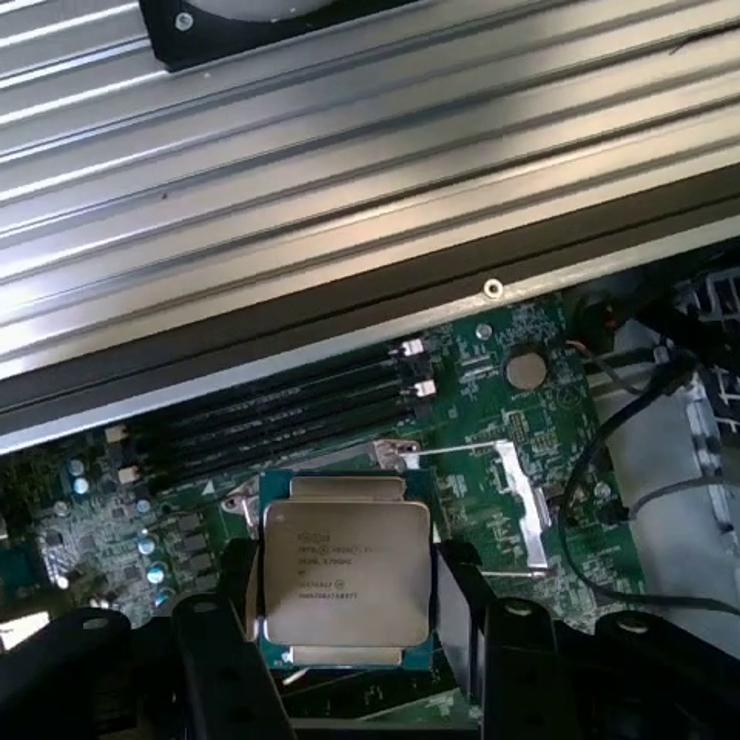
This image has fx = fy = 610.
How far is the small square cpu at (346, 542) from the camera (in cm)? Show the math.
True size ≈ 4.3 cm
Edge pixels: (346, 474), (346, 665)
Size in pixels = 665 - 474 = 191 px
Distance = focal length * true size / size in pixels = 610 * 4.3 / 191 = 13.7 cm
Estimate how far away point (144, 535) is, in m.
0.305
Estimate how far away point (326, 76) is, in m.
0.331
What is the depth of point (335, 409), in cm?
30.3
